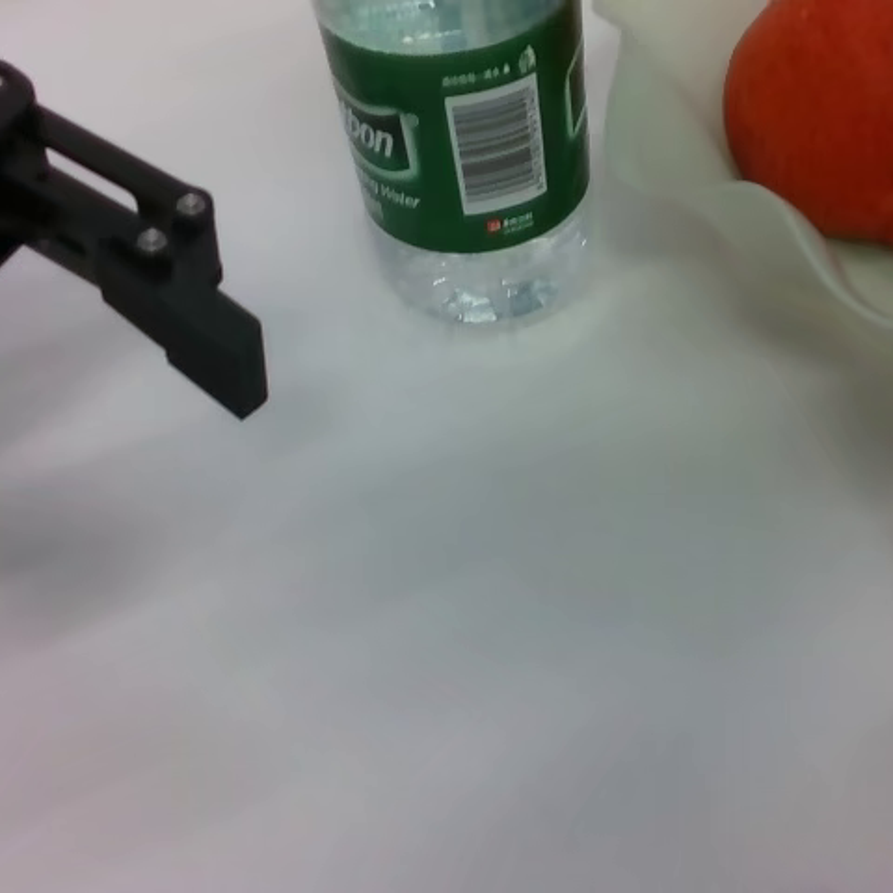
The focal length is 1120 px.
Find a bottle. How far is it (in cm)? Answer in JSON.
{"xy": [460, 92], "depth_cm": 24.4}
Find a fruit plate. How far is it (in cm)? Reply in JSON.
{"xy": [666, 144], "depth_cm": 26.8}
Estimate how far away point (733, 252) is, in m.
0.313
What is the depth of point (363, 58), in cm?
24.2
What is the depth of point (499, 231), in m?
0.273
